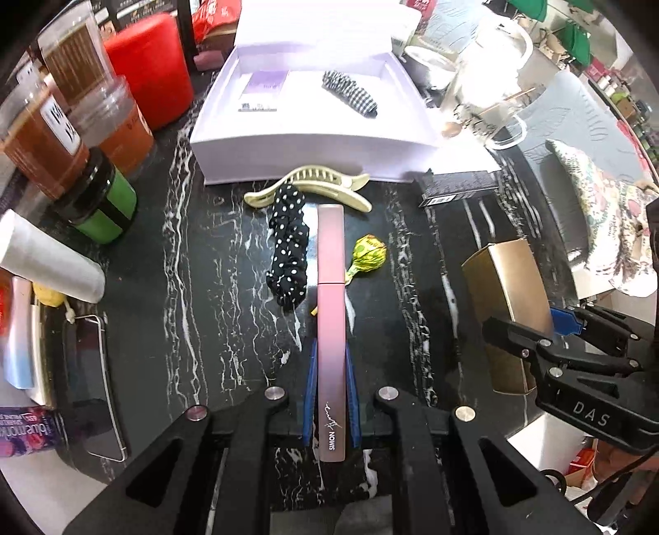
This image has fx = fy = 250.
Measured from the camera, the closer of the spot at pixel 117,224 and the spot at pixel 538,351 is the spot at pixel 538,351.
Along the optical axis, the spot at pixel 342,65 is offset behind the spot at pixel 489,111 by 0.090 metres.
The camera's distance to the spot at pixel 309,359 comes out to 0.100 metres.
Of the spot at pixel 504,268 and the spot at pixel 199,105, the camera is farther from the spot at pixel 199,105.
